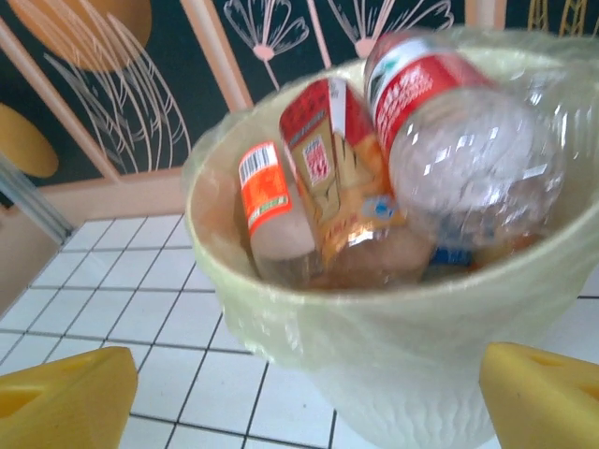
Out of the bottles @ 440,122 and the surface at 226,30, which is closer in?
bottles @ 440,122
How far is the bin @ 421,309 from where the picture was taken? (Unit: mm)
149
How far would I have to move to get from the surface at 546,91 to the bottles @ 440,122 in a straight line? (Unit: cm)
15.2
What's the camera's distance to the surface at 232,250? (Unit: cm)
23.9
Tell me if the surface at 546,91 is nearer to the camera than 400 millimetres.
yes
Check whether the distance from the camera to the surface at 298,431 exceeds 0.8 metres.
no
